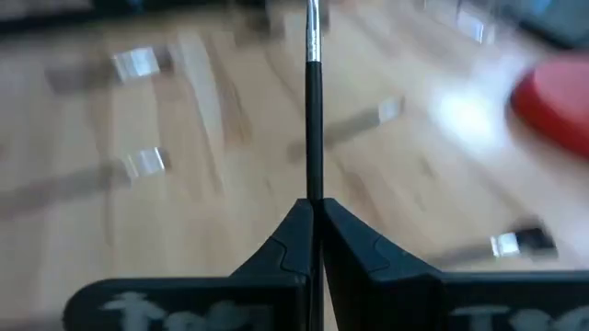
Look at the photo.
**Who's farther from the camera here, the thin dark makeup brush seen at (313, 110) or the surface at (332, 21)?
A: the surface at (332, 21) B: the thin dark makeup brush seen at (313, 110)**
A: the surface at (332, 21)

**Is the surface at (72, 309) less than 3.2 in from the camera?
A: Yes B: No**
A: Yes

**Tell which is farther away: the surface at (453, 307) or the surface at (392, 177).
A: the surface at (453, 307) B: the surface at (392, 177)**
B: the surface at (392, 177)

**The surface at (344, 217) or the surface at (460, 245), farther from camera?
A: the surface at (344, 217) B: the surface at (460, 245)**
B: the surface at (460, 245)

